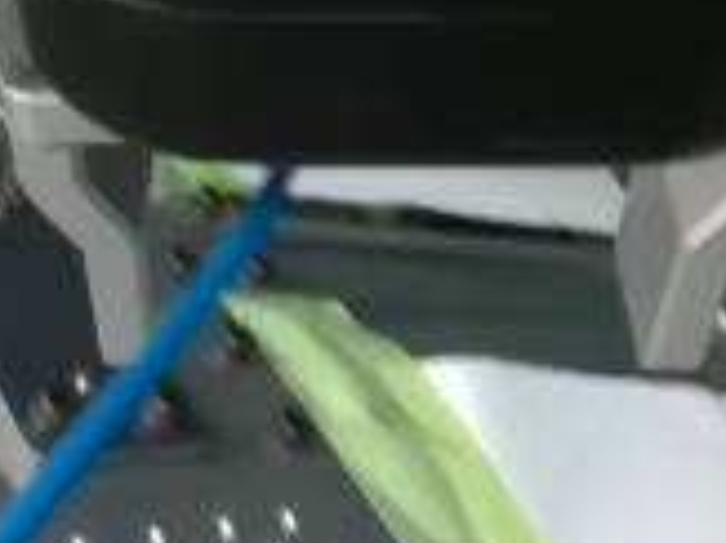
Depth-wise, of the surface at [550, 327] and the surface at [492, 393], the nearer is the surface at [492, 393].
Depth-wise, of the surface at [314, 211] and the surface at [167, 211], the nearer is the surface at [167, 211].
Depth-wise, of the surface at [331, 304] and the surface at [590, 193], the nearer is the surface at [331, 304].
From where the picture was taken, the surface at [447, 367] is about 39.5 cm away.
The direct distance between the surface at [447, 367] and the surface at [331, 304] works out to 3.9 cm.
